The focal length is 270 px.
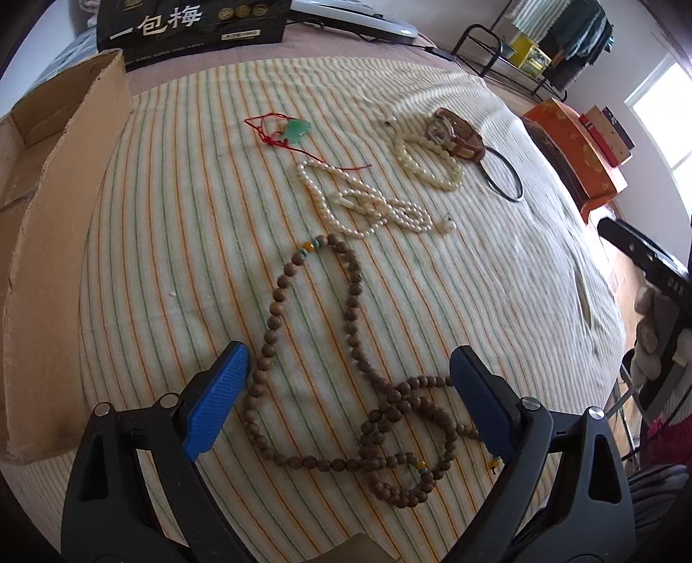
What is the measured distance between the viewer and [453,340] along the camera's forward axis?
143 mm

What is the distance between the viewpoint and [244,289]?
121mm

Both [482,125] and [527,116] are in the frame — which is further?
[527,116]

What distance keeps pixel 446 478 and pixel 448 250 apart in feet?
0.473

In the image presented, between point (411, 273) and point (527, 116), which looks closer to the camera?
point (411, 273)

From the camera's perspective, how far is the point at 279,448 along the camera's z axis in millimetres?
99

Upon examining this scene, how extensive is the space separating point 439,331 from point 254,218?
0.393 feet

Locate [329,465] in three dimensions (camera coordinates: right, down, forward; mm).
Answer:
(-8, 87, 98)

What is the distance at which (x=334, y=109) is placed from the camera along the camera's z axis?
188mm

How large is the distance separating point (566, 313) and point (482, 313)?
12.6 cm

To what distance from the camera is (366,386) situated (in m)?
0.121

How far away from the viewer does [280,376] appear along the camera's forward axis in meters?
0.112

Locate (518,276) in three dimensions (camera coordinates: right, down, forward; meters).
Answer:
(0.137, 0.002, 0.181)

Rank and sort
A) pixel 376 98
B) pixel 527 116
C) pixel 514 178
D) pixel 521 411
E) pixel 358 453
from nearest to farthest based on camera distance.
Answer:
pixel 521 411, pixel 358 453, pixel 376 98, pixel 514 178, pixel 527 116

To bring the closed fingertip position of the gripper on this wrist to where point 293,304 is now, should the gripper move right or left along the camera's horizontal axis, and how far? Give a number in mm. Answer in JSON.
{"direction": "left", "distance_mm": 25}

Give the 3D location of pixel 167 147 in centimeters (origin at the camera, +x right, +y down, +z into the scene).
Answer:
(-12.1, -8.4, 13.5)

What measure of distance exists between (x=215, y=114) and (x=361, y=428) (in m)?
0.222

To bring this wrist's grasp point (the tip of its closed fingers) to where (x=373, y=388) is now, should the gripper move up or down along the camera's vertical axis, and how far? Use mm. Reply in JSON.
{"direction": "down", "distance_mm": 22}

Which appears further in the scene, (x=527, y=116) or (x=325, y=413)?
(x=527, y=116)

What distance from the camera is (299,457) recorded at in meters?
0.098

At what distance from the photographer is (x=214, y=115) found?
154 millimetres

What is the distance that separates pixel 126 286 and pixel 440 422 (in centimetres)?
18.0

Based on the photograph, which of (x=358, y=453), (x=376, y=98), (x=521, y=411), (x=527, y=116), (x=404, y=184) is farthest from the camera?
(x=527, y=116)

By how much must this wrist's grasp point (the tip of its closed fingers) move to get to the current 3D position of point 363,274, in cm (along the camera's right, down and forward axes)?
(0.9, -3.4, 1.1)

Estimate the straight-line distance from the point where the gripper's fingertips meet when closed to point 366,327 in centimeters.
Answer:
1.3

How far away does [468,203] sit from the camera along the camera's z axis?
0.191m

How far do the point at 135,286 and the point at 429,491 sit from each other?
18.7 centimetres
